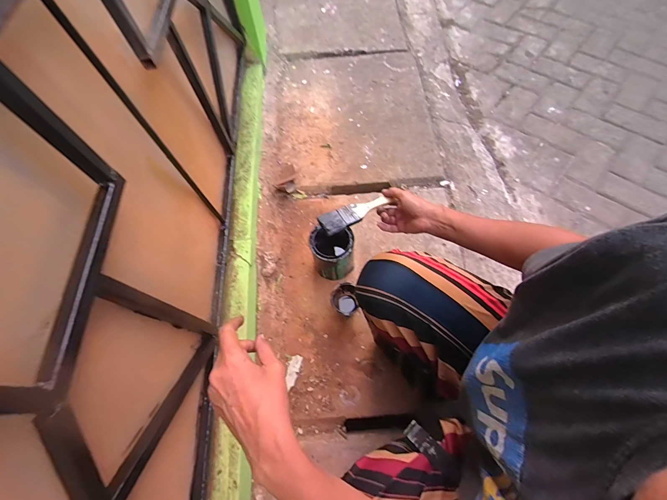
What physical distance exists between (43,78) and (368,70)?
3.035 ft

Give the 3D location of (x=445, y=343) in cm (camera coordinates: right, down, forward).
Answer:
(15.1, 12.6, 41.8)

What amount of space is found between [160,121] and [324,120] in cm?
55.6

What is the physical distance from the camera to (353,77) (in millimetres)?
1014

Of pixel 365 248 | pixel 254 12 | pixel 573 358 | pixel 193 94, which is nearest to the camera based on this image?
pixel 573 358

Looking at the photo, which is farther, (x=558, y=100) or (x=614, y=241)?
(x=558, y=100)

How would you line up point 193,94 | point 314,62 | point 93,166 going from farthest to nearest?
1. point 314,62
2. point 193,94
3. point 93,166

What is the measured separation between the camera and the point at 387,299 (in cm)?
41.2

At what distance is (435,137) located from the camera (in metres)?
0.923

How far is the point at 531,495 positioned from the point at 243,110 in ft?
3.210

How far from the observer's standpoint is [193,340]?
0.523 metres

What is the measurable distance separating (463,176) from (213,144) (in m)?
0.669

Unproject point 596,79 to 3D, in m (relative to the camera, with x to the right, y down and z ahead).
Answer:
(0.925, -0.600, 1.083)

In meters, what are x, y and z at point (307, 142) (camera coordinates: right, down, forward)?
(-0.079, -0.323, 0.928)

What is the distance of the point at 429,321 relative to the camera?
16.17 inches

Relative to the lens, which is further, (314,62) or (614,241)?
(314,62)

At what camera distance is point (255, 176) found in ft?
2.701

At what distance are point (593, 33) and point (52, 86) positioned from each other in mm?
1705

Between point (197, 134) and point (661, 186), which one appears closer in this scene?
point (197, 134)

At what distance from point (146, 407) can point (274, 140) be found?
753mm

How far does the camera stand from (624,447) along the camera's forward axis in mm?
156

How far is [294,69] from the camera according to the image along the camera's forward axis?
104.3cm

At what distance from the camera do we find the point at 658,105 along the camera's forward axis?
1031 millimetres
